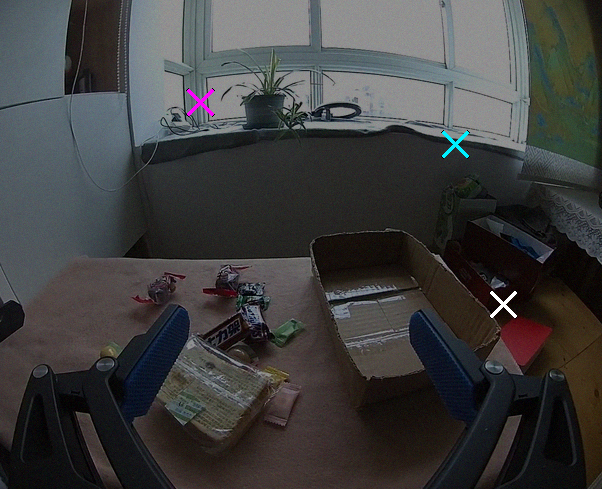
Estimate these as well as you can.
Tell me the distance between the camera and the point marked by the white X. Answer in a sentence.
The range from the camera to the point marked by the white X is 62.7 cm.
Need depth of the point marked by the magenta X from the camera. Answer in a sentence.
Measured from the camera, the point marked by the magenta X is 133.9 cm away.
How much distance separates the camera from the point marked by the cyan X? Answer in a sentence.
The image puts the point marked by the cyan X at a depth of 79.7 cm.
